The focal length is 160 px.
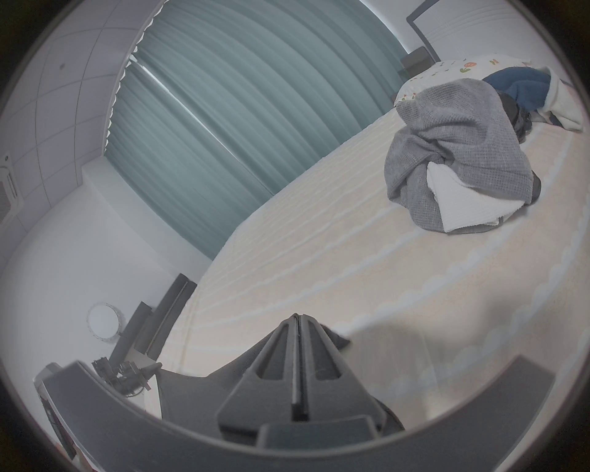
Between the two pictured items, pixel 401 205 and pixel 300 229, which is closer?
pixel 401 205

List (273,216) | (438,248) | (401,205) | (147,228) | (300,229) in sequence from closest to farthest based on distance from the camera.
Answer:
1. (438,248)
2. (401,205)
3. (300,229)
4. (273,216)
5. (147,228)

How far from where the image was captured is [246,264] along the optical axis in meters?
0.552

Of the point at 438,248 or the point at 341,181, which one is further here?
the point at 341,181

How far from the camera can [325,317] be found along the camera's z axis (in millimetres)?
195

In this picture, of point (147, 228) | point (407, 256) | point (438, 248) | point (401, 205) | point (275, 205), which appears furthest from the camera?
point (147, 228)

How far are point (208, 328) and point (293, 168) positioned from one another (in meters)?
1.268

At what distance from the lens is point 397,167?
0.211 metres

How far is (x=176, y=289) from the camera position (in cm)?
179.3

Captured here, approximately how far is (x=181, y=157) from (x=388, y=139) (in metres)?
1.833

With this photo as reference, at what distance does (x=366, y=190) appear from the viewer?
1.088 feet

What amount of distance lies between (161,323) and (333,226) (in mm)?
2305

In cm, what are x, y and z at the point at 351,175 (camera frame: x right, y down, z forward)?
(16.9, -17.9, 44.3)

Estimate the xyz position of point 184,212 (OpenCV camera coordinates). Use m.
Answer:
(-1.455, -0.311, 1.835)

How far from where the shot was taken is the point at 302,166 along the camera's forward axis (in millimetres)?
1275

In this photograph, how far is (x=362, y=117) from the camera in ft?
3.058

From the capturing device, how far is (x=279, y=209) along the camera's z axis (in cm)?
75.8

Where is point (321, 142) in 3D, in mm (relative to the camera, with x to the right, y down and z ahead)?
(208, -725, 1122)

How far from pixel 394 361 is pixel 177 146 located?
2.036 m

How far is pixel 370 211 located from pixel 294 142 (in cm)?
112.6

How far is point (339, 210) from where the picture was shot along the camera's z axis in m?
0.358

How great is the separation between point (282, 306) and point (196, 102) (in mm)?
1685
